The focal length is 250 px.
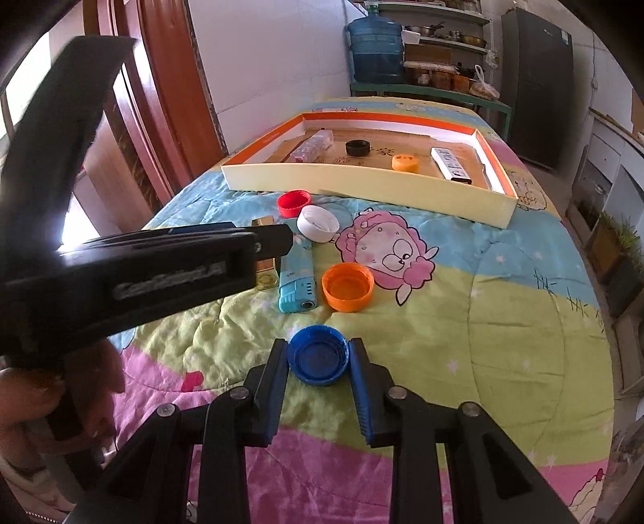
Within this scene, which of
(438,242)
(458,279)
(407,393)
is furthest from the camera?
(438,242)

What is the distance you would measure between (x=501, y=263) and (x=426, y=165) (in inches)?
6.09

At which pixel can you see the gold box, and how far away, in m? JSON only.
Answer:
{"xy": [266, 276], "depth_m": 0.157}

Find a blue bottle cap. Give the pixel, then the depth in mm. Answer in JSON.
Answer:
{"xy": [318, 361], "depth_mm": 121}

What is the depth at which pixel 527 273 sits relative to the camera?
0.463 ft

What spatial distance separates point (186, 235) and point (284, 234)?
3.07 inches

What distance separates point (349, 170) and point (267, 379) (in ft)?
0.581

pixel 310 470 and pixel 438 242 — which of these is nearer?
pixel 310 470

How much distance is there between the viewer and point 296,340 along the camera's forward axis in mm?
123

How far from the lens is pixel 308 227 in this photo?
172mm

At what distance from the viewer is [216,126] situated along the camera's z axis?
1.098ft

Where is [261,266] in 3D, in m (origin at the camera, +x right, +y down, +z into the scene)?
(-0.037, -0.010, 0.155)

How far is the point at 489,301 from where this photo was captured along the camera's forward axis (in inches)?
5.25

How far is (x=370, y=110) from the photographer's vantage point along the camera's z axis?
475 mm

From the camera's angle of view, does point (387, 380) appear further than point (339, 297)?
No

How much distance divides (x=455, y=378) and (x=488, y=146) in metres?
0.287

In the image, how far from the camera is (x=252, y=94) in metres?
0.383

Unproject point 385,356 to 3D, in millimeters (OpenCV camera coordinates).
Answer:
(35, 39, 123)

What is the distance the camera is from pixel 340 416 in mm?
106
